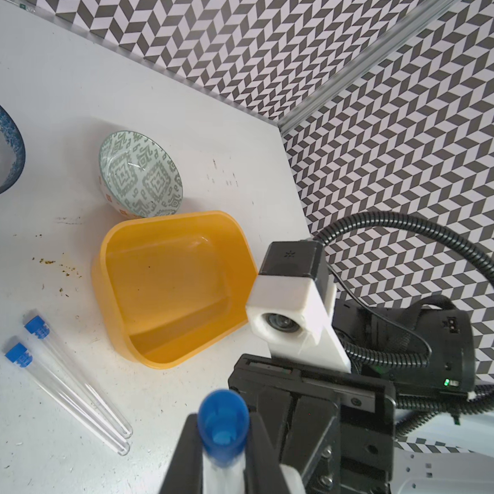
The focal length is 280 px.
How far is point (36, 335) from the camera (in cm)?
30.0
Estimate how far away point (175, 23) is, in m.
0.497
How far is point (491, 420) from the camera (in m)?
0.234
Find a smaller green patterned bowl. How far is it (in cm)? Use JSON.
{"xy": [141, 183], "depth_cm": 43.2}
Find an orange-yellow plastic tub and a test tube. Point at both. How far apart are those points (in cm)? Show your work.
Orange-yellow plastic tub: pixel (172, 266), depth ≈ 44.5 cm
Test tube: pixel (20, 356), depth ≈ 27.7 cm
Gap across the image ≈ 15.2 cm
Depth gap = 44.5 - 27.7 = 16.8 cm
Distance = sqrt(gap across the image^2 + depth gap^2) = sqrt(15.2^2 + 16.8^2) = 22.7 cm
